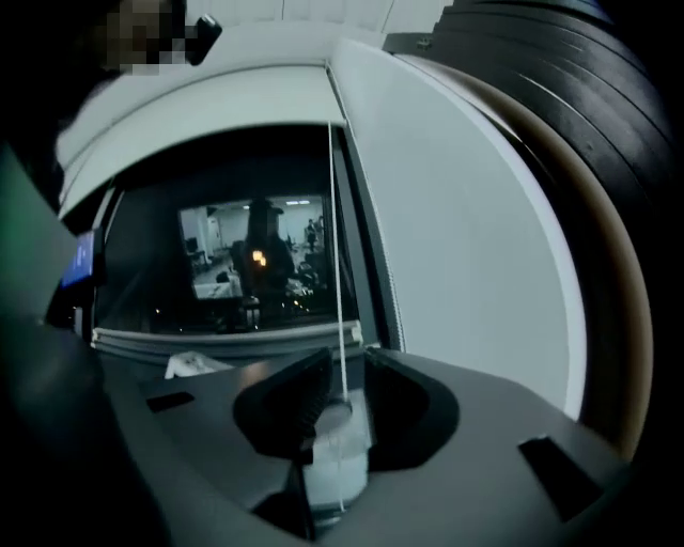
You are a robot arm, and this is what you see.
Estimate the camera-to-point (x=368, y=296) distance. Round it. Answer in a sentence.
Point (x=368, y=296) lies at roughly 12 inches from the camera.

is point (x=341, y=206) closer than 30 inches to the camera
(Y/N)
Y

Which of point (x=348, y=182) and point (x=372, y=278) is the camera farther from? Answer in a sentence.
Between point (x=348, y=182) and point (x=372, y=278), the greater distance from the camera belongs to point (x=348, y=182).

